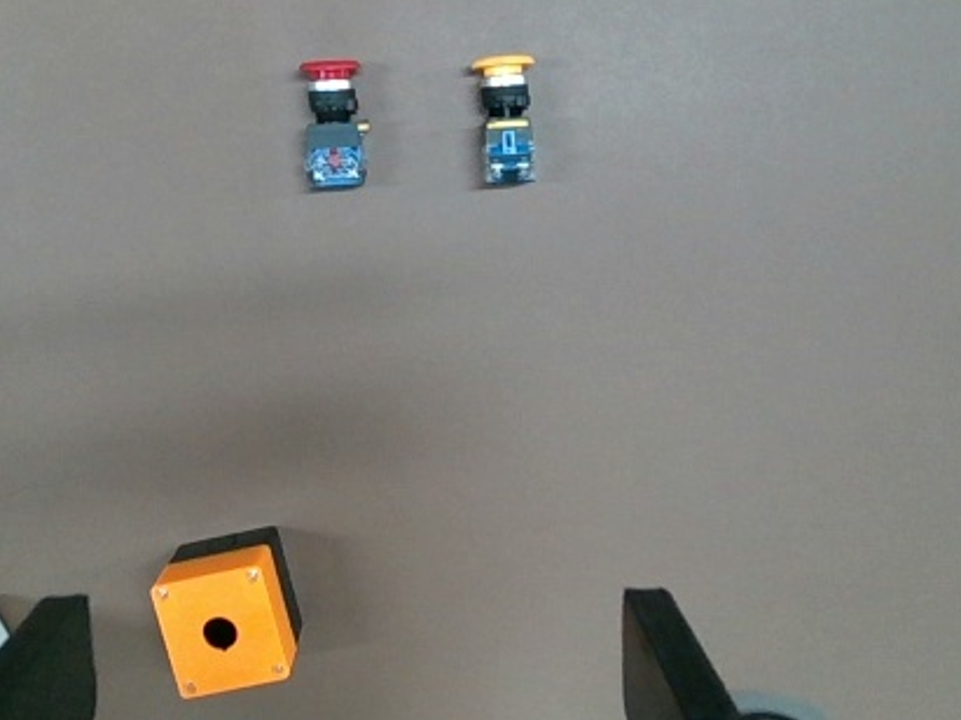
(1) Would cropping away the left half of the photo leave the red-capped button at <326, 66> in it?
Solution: no
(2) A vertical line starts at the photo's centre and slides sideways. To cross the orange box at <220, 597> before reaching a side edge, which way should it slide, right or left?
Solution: left
